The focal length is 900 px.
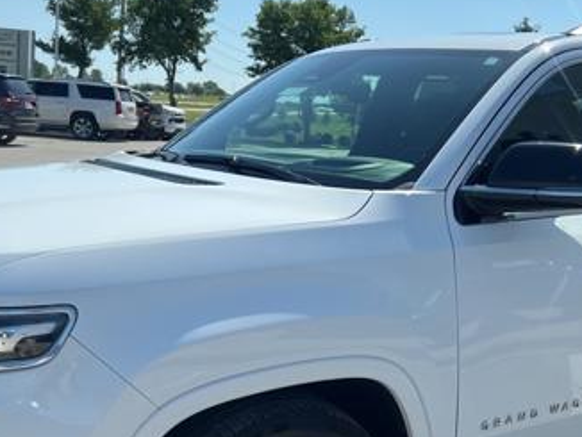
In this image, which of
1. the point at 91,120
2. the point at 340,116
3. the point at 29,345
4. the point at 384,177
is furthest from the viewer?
the point at 91,120

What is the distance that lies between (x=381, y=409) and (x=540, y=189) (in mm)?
777

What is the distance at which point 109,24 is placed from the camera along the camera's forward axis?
145 ft

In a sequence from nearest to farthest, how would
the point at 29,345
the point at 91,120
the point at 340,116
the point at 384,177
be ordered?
1. the point at 29,345
2. the point at 384,177
3. the point at 340,116
4. the point at 91,120

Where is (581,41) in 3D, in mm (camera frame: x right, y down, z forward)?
(1008, -613, 3137)

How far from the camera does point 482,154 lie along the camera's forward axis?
9.10 ft

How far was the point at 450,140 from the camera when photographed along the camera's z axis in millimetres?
2778

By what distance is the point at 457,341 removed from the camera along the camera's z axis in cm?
256

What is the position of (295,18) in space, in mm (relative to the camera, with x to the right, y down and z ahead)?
(249, -10356, 47433)

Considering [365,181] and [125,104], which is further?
[125,104]

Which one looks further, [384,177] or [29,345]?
[384,177]

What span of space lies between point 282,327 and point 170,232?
37 cm

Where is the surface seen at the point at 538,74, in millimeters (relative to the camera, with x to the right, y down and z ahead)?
(814, -475, 2971)

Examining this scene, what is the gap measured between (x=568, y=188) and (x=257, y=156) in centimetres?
115

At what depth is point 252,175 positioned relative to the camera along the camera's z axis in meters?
2.99

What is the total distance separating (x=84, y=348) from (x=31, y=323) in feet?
0.42

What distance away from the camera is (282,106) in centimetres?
359

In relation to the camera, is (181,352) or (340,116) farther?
(340,116)

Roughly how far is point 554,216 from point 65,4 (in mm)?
44221

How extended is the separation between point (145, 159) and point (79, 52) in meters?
42.8

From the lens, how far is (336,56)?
3803 millimetres

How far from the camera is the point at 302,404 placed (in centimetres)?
237

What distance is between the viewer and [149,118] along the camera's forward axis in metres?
28.9
